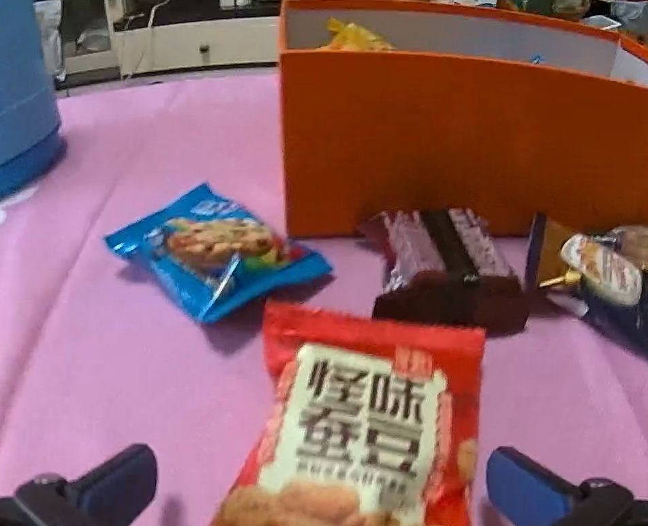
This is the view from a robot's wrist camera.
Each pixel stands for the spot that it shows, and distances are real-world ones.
* **the spot at x=193, y=103 to the spot at x=85, y=345 dist:** 11.7 inches
* **the spot at x=539, y=230 distance from lens:** 10.1 inches
* **depth order the spot at x=536, y=283 vs the spot at x=209, y=57 - farther:** the spot at x=209, y=57
* **more remote of the spot at x=305, y=524 and the spot at x=466, y=297:** the spot at x=466, y=297
